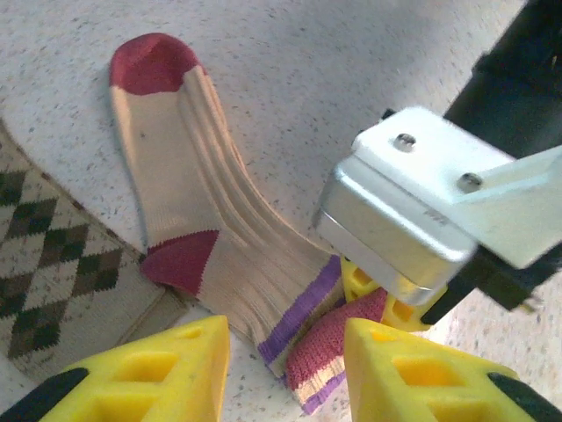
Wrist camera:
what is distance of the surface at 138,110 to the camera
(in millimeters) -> 253 mm
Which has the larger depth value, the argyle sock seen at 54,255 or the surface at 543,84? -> the argyle sock seen at 54,255
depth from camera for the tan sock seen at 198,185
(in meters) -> 0.236 m
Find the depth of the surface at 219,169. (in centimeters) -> 24.2 cm
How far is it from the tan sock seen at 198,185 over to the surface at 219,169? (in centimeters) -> 1.9 cm
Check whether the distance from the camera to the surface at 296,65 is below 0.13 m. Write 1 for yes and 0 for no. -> 0
